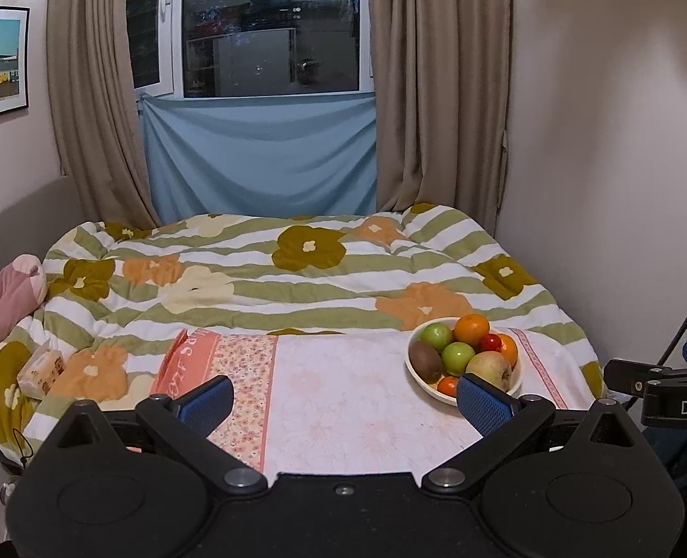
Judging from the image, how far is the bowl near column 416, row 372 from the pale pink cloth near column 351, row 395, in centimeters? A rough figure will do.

10 centimeters

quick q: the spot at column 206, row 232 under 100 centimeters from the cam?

no

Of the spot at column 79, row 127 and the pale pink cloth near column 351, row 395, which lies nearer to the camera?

the pale pink cloth near column 351, row 395

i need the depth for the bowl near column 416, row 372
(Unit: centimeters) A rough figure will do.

50 centimeters

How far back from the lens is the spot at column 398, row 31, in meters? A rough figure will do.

1.12 meters

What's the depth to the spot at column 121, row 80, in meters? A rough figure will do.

1.11 meters

